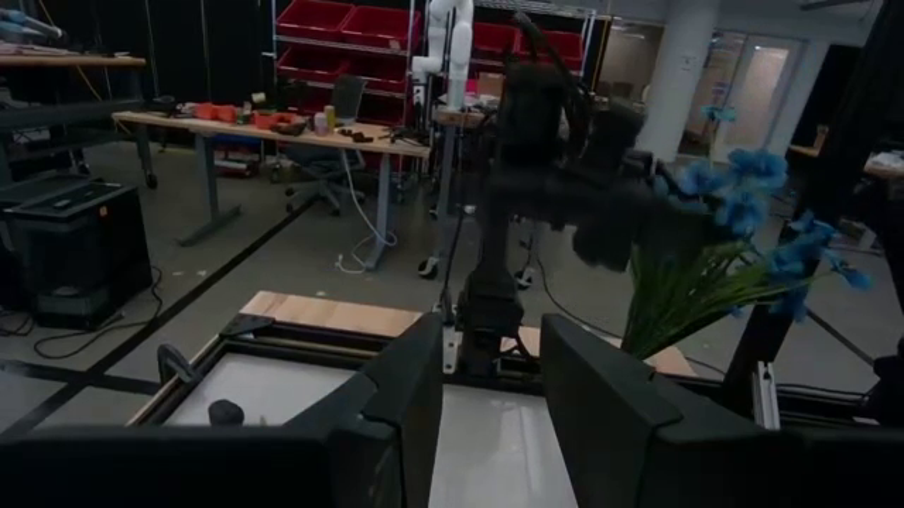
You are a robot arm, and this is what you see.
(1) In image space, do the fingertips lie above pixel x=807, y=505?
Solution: yes
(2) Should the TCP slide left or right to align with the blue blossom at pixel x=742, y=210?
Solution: right
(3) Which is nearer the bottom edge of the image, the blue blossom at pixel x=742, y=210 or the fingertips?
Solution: the fingertips
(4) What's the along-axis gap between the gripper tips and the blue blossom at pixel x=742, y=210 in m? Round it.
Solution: 0.25m
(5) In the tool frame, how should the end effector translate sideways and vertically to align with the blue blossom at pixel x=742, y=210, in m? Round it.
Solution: 0.22m right, 0.03m down
